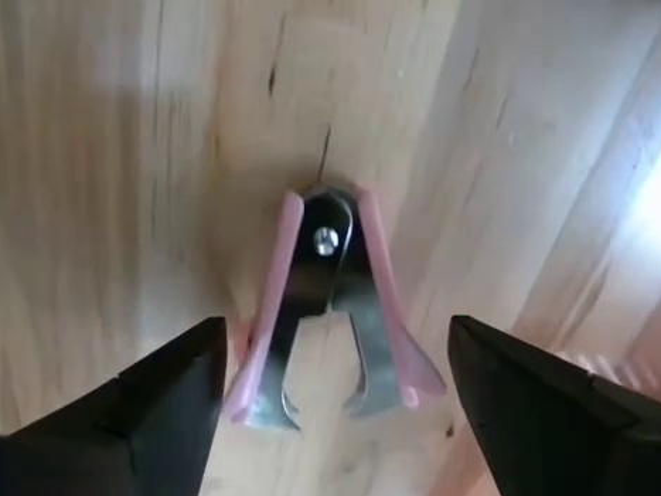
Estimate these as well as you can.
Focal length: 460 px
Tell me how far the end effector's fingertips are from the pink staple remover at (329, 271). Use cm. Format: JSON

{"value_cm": 1.7}

